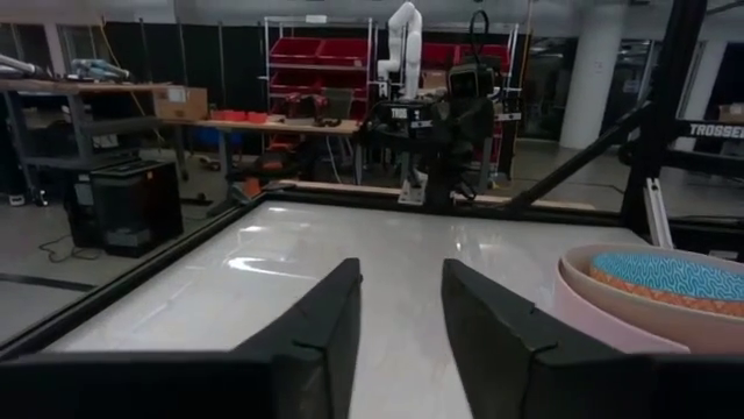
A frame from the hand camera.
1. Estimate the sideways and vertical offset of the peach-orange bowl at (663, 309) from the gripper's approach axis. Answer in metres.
right by 0.187 m and down by 0.094 m
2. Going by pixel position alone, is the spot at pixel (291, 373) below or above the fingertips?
below
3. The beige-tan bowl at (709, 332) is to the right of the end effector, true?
yes
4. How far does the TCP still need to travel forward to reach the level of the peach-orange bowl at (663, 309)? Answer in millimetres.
122 mm
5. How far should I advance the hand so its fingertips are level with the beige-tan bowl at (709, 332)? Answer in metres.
0.107 m
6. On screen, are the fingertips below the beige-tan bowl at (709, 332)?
no
